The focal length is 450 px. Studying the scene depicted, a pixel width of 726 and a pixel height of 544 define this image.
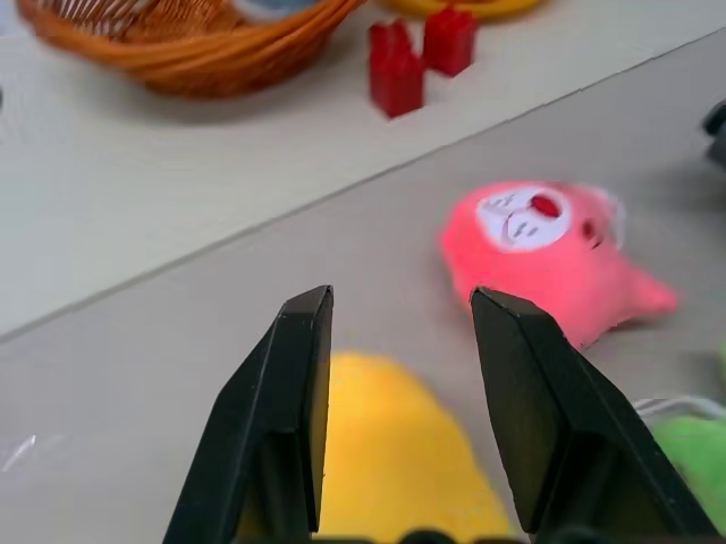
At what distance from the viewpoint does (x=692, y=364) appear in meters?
0.20

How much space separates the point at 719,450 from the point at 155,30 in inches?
19.32

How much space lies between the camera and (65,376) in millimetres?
225

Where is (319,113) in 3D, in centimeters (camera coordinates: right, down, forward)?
(-3.3, -12.2, 33.9)

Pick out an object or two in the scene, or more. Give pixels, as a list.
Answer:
- yellow toy (391, 455)

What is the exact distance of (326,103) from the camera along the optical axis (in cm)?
34.5

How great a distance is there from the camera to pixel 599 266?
0.18 metres

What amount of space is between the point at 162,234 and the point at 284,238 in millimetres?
79

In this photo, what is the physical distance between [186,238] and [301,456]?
24.1cm

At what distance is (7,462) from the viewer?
20.2 cm

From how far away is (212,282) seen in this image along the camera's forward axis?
0.25m

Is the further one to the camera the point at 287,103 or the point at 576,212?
the point at 287,103

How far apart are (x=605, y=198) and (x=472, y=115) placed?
0.455 feet

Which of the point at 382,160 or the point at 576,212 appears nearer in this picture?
the point at 576,212

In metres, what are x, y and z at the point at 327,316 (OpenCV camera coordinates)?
(-0.007, 0.008, 0.088)

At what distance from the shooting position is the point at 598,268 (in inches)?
7.16

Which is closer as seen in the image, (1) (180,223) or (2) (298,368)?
(2) (298,368)

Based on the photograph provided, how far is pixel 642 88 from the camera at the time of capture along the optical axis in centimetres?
33.8
